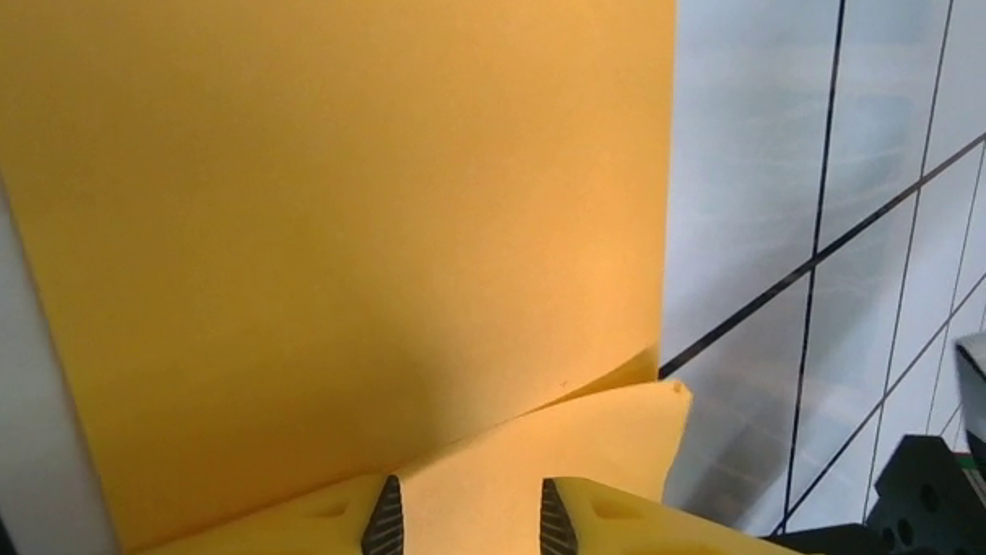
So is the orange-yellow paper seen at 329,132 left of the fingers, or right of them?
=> Left
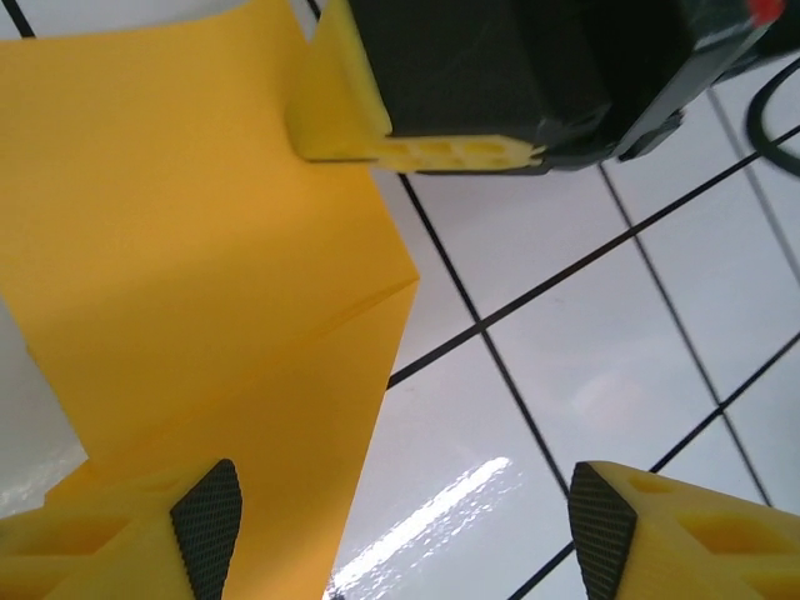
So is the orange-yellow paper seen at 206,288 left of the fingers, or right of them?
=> Left
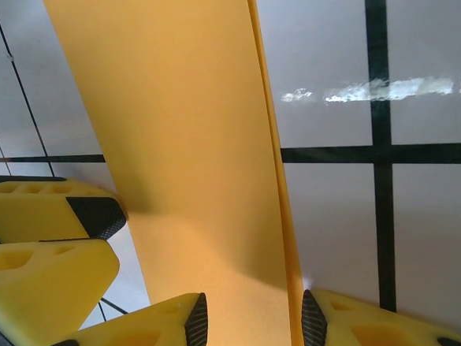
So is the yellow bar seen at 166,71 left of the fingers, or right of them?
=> Left
